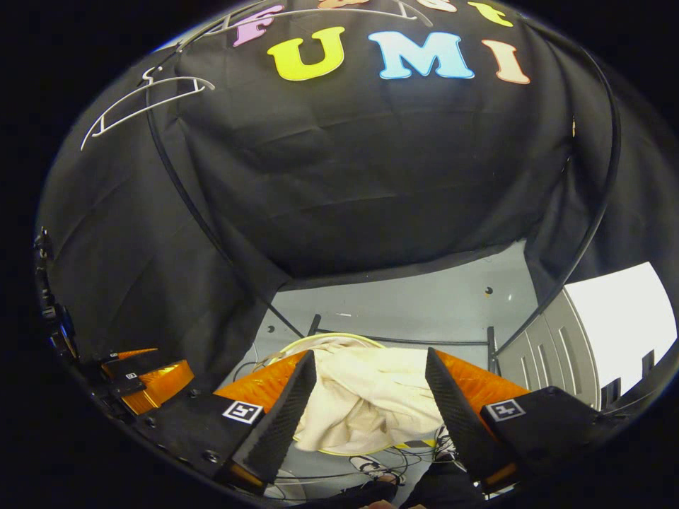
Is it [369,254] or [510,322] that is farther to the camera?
[369,254]

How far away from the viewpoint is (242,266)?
113.2 cm

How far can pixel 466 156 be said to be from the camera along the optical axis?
2.402 ft

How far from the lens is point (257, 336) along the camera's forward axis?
1231 mm

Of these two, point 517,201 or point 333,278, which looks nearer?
point 517,201

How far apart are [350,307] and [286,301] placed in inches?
17.11

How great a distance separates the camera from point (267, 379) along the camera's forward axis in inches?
3.93

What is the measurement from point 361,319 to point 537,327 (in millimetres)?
868

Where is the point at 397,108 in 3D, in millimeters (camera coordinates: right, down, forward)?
(180, -591, 624)

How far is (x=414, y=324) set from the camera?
3.349 feet

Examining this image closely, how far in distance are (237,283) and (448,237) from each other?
1.194 m

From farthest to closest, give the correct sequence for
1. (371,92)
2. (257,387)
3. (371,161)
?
(371,161), (371,92), (257,387)

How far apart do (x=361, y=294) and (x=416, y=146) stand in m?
0.915

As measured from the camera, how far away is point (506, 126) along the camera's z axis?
58.0 cm

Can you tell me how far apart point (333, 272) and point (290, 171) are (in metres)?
0.701

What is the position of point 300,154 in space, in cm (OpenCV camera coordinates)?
(-16.4, -43.8, 79.3)

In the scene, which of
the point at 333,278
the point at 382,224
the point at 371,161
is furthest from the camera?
the point at 333,278

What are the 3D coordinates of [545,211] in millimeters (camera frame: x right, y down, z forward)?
(1141, -296, 852)

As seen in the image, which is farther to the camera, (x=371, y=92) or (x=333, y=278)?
(x=333, y=278)

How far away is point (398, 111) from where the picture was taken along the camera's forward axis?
2.078 ft

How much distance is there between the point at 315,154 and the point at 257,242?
1.935 ft

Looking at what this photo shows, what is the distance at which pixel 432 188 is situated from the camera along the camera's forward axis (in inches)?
34.22

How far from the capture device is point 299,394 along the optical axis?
101mm
